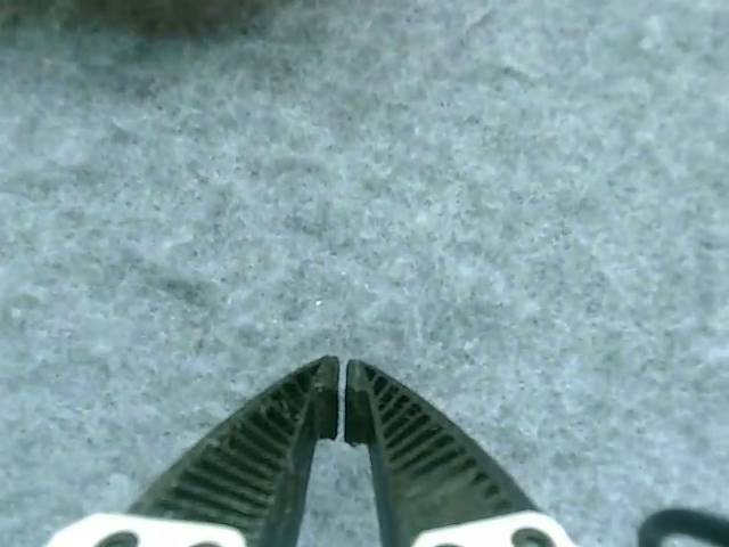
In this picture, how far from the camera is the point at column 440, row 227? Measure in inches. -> Roughly 6 inches from the viewpoint.
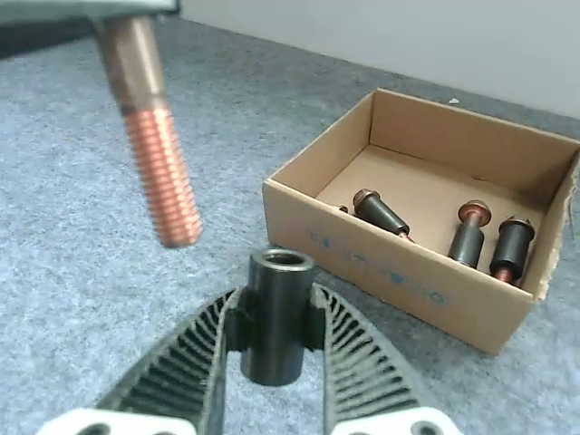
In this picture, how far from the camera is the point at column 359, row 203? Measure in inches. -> Roughly 11 inches from the viewpoint.
